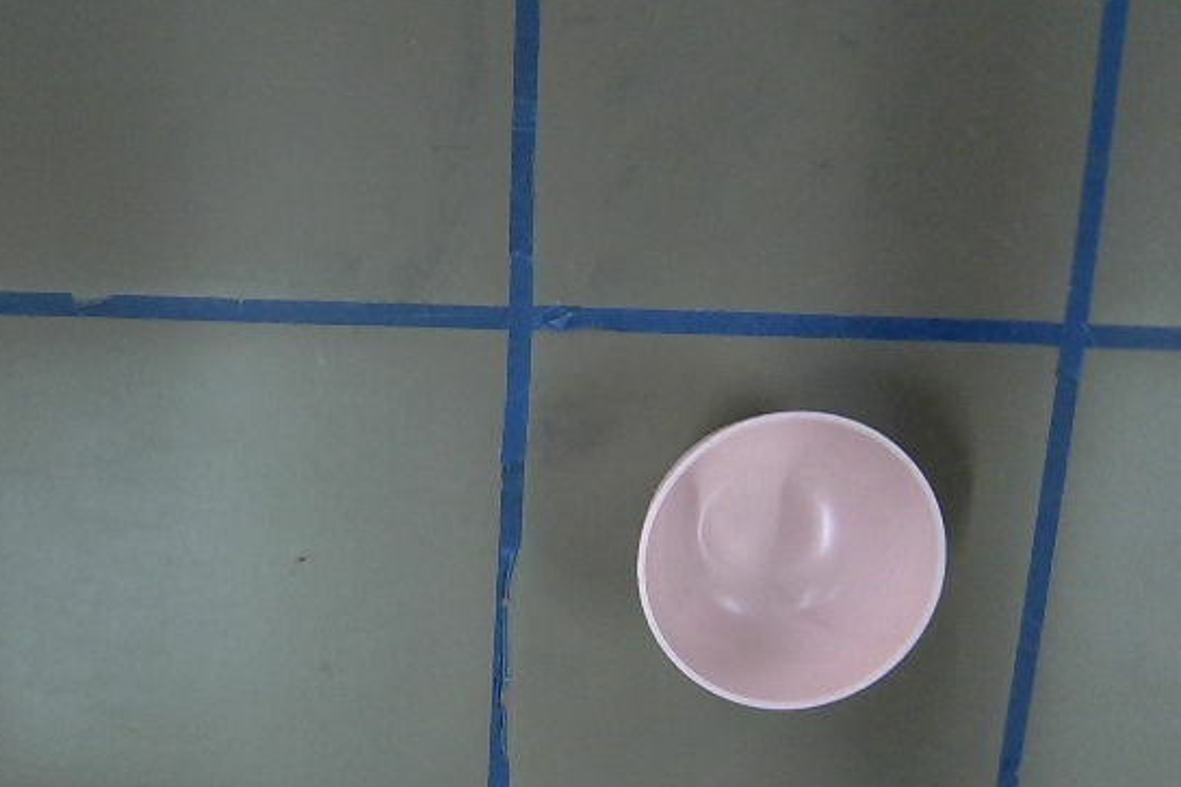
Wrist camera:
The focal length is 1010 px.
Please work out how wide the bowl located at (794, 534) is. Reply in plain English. That'd be about 12.2 cm.
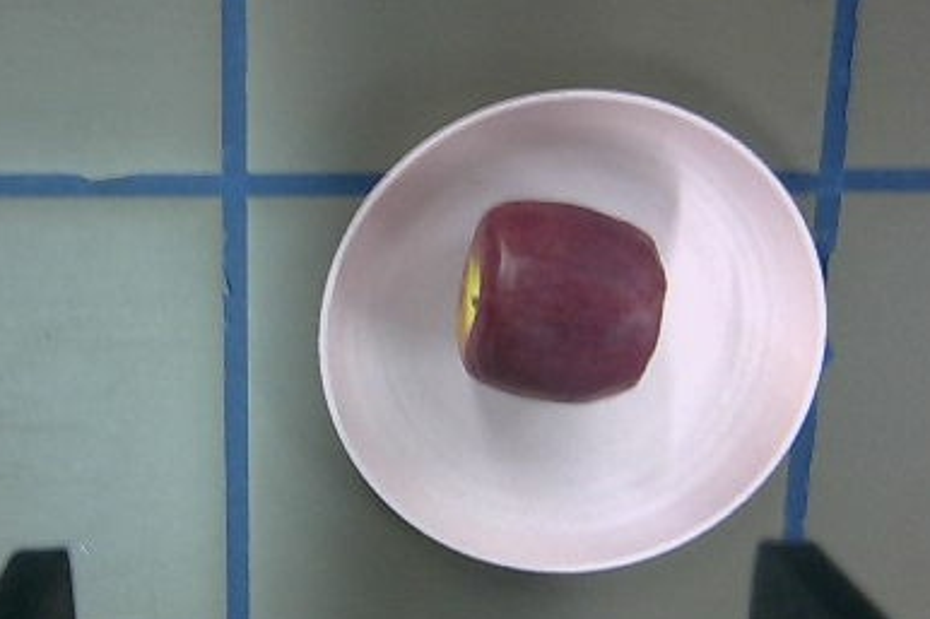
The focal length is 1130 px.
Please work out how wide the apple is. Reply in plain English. That'd be about 7.1 cm.
